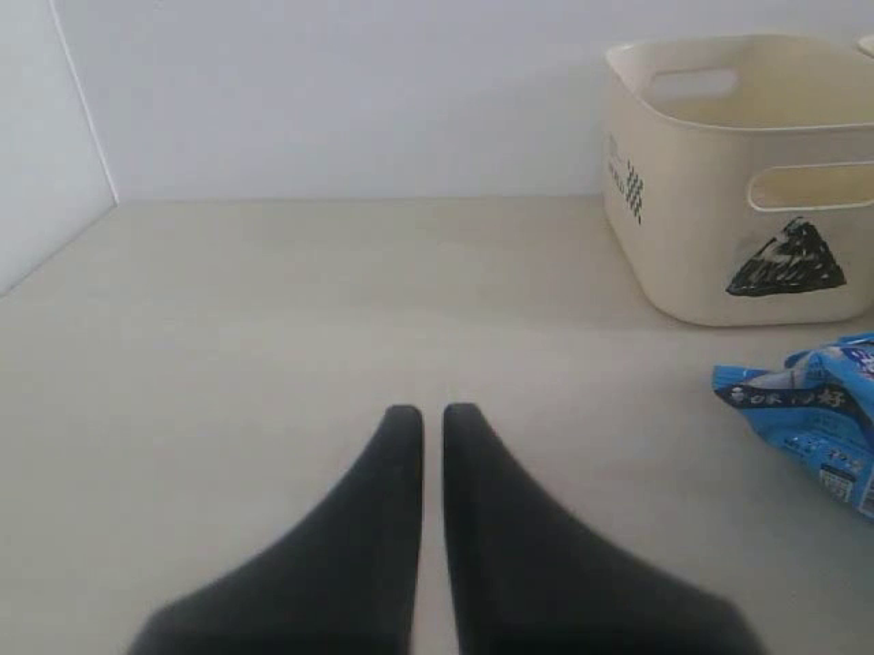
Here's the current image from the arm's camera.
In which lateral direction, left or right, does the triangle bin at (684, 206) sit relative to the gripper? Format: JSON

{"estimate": "right"}

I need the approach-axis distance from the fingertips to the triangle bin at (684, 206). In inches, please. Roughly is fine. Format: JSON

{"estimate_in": 12}

